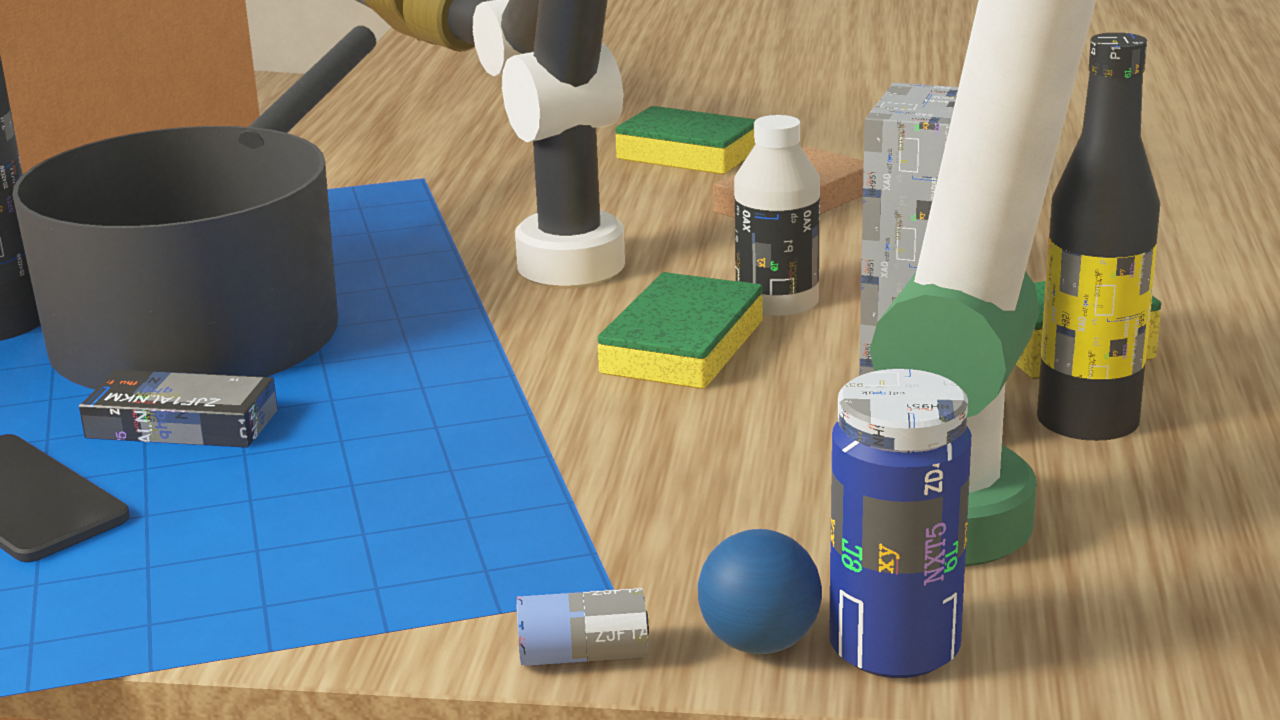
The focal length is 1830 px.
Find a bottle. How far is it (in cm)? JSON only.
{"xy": [1101, 257], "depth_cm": 102.1}
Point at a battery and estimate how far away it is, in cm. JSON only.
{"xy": [582, 627], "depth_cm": 86.3}
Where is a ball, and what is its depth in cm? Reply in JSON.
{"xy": [759, 591], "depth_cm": 84.9}
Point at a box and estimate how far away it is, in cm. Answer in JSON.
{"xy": [179, 408], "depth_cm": 109.2}
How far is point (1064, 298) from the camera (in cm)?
104.3
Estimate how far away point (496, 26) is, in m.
1.472
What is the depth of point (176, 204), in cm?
130.8
